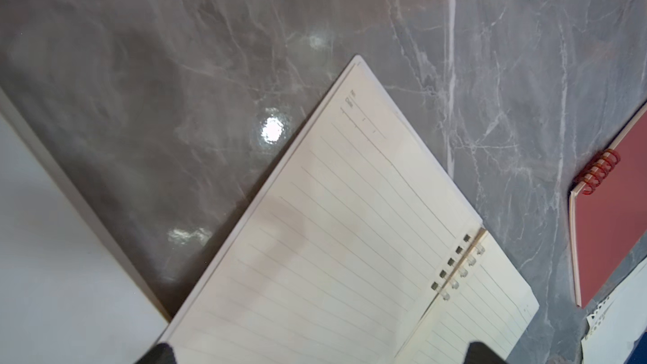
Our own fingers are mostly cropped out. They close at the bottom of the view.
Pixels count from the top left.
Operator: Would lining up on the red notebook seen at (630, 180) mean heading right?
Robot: yes
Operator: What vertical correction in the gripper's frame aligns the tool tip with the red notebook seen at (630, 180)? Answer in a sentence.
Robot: The gripper's vertical error to the red notebook seen at (630, 180), expressed in its own frame, is 4.9 cm down.
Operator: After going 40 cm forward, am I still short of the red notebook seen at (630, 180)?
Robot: no
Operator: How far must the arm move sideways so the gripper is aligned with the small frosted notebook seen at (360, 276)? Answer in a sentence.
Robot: Lining my fingers up with the small frosted notebook seen at (360, 276) takes a sideways move of 2.3 cm right.
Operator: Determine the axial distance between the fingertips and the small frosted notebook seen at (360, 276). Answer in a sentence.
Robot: The fingertips would draw even with the small frosted notebook seen at (360, 276) after a forward move of 7.7 cm.
